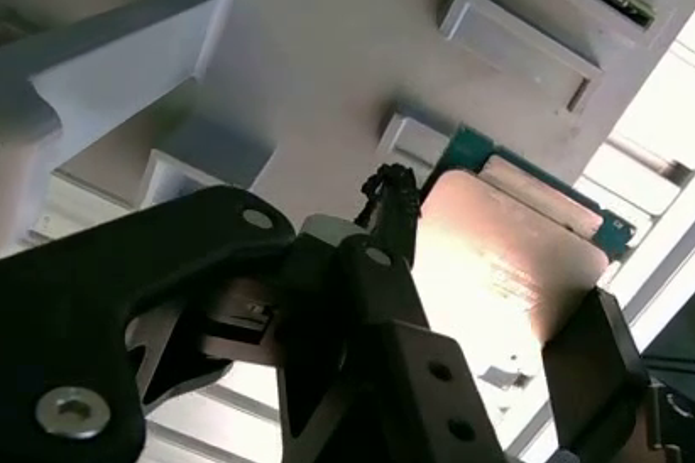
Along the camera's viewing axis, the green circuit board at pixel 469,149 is 13.6 cm out.
